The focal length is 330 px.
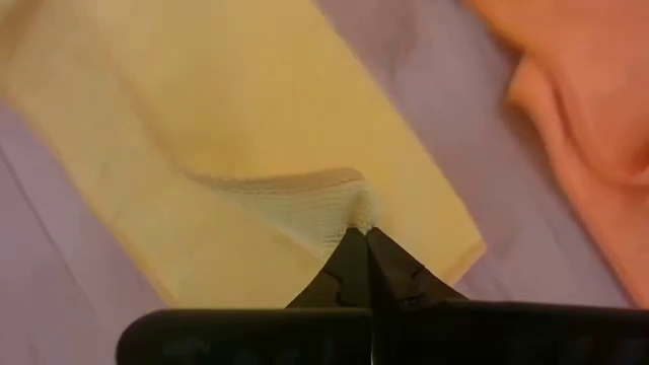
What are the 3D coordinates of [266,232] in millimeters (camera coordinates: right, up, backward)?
(-34, -27, -188)

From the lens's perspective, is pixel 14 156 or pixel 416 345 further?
pixel 14 156

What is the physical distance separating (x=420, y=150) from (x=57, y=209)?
22.3 centimetres

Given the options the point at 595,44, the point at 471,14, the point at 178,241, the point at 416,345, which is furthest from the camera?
the point at 178,241

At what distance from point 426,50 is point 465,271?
0.120m

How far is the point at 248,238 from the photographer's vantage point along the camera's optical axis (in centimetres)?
19.0

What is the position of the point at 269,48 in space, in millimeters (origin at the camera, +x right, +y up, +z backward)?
(-32, 78, -186)

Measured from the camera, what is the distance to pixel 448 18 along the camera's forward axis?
175 millimetres

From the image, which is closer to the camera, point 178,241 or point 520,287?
point 520,287

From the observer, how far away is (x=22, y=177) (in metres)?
0.208

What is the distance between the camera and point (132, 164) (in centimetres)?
19.8

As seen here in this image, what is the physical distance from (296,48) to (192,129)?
0.250ft

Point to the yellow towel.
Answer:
(357, 207)

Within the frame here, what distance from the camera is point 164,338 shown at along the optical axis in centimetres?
3.5

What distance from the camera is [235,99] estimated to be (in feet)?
0.618

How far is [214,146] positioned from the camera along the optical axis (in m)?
0.190

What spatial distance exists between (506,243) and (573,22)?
0.111 meters

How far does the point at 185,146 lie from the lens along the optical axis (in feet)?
0.633
